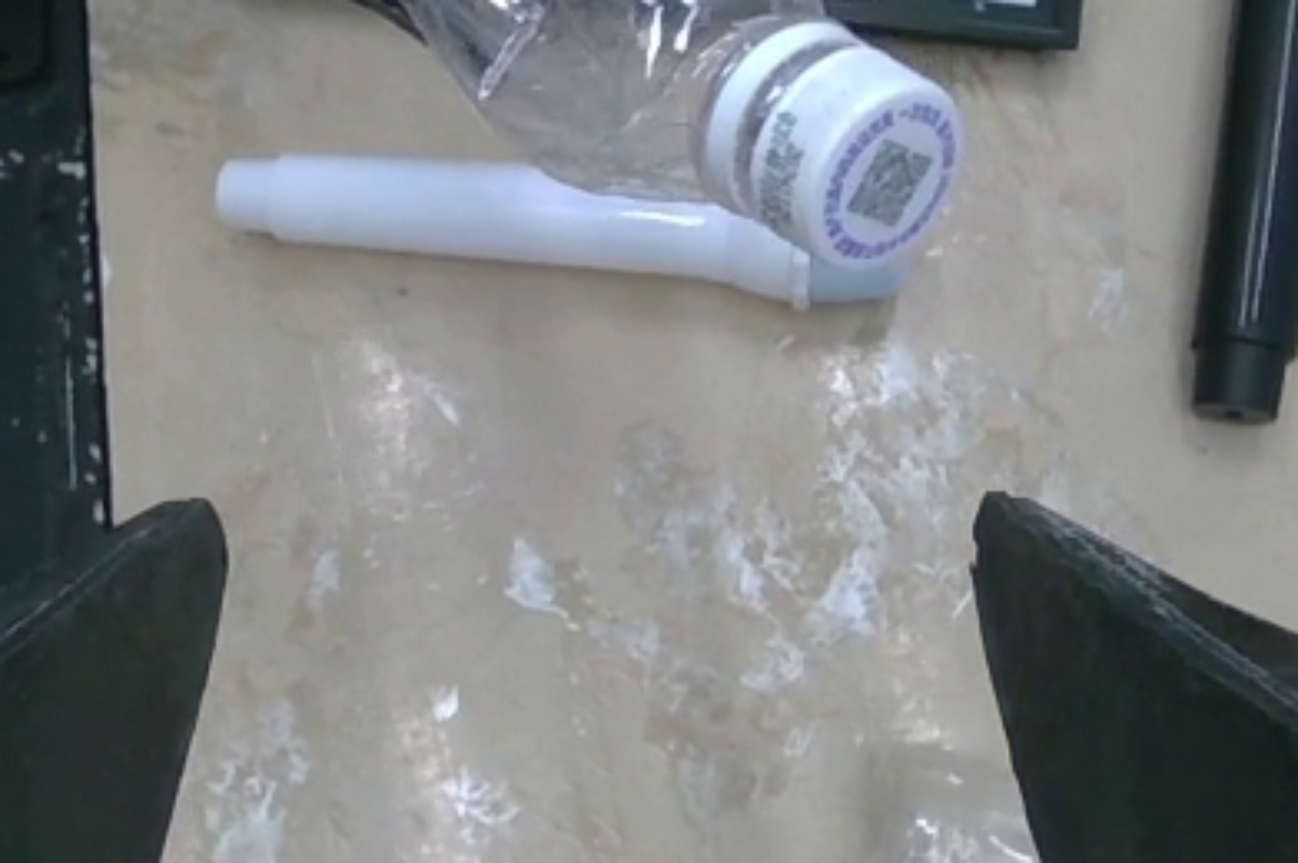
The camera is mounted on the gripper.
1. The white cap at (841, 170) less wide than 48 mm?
Yes
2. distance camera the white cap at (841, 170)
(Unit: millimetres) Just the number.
175
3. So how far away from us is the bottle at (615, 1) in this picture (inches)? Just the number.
8.0
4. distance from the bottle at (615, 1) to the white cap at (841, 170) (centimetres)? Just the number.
5.0
